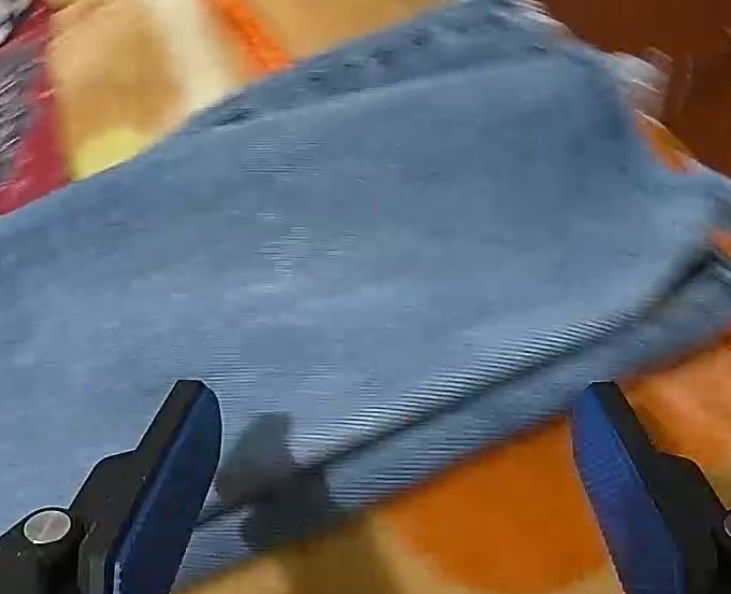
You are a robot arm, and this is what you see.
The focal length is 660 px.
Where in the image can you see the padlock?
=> I can't spot any padlock.
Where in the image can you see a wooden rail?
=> I'd need a view that shows the wooden rail, and this one doesn't.
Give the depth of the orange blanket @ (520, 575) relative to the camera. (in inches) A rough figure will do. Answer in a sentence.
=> Its depth is about 5 inches.
